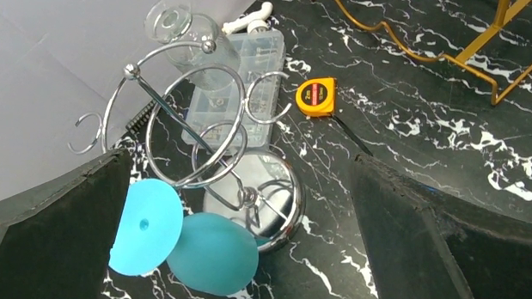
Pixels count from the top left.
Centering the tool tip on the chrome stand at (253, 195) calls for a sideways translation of 0.017 metres to the right.
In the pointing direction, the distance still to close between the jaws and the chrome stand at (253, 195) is 0.158 metres.
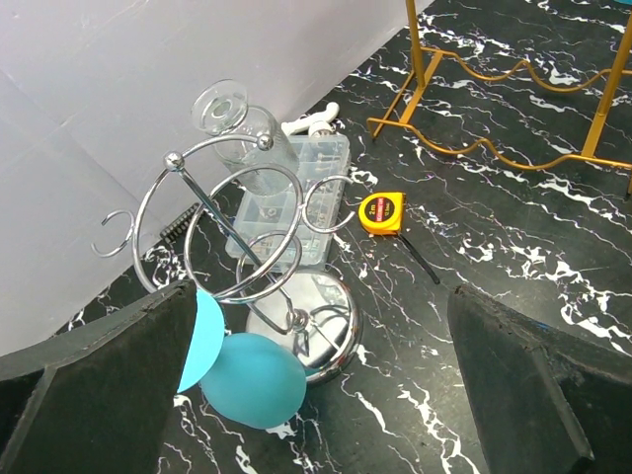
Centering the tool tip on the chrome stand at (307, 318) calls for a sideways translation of 0.021 metres to the left.
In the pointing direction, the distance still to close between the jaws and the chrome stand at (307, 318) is 0.176 metres.
